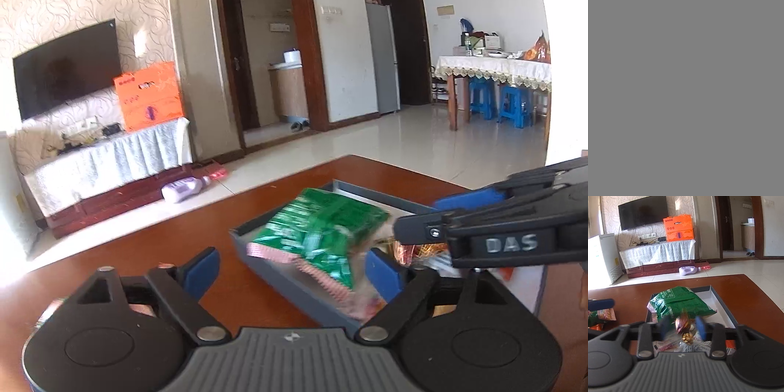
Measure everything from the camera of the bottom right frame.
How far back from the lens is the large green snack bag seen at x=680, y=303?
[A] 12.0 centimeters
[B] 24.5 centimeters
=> [B]
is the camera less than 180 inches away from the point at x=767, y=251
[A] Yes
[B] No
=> [A]
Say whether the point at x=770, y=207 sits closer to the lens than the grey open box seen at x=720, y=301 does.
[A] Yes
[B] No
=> [B]
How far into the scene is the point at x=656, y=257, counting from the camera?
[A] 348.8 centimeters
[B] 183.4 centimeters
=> [B]
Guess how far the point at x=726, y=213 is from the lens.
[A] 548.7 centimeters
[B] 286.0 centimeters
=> [B]
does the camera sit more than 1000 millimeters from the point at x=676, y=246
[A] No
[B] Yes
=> [B]
